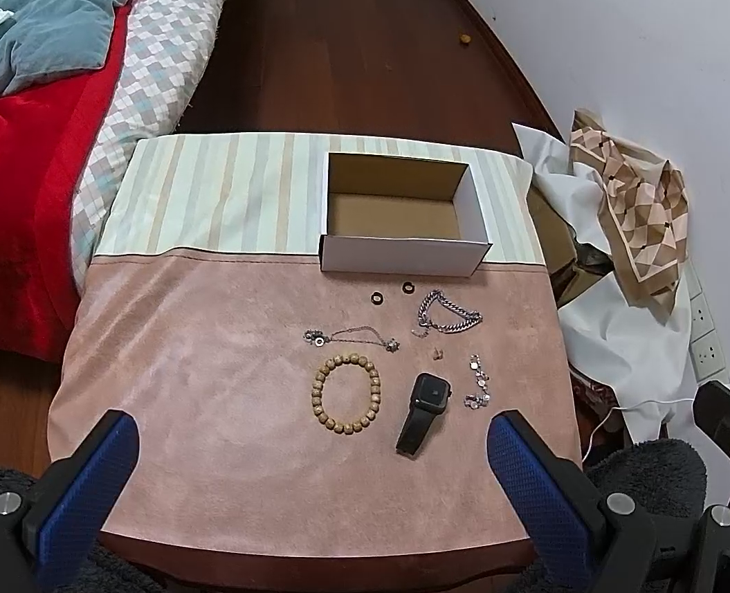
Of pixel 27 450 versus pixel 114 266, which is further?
pixel 27 450

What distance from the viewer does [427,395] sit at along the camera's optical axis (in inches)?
14.93

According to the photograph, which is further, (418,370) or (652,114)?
(652,114)

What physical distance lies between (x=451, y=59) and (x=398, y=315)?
150.4 cm

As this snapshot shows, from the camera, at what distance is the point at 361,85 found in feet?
4.50

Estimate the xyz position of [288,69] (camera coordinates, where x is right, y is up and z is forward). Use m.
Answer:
(-0.260, 0.829, 1.374)

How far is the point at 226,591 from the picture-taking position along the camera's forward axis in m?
0.32

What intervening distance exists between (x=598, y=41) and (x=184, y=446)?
54.28 inches

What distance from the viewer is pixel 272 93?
1296mm

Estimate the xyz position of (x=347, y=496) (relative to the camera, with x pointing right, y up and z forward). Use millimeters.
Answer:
(-12, -189, 371)

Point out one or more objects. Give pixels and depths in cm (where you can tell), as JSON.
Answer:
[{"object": "dark wood floor", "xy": [362, 48], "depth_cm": 149.5}, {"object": "thin necklace", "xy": [352, 337]}, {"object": "open cardboard box", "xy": [404, 214], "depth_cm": 53.1}, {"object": "wooden bead bracelet", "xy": [347, 396]}, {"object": "silver chain bracelet", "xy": [445, 315]}, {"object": "small silver linked bracelet", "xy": [481, 382]}]

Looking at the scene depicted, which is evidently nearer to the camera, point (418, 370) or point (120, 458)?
point (120, 458)

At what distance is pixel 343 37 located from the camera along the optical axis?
1529mm

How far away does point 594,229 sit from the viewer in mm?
907

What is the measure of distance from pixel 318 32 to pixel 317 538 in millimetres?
1782

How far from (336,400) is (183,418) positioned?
155 millimetres

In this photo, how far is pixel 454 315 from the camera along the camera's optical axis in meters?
0.48

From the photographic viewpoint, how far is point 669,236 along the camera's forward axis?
0.74 m
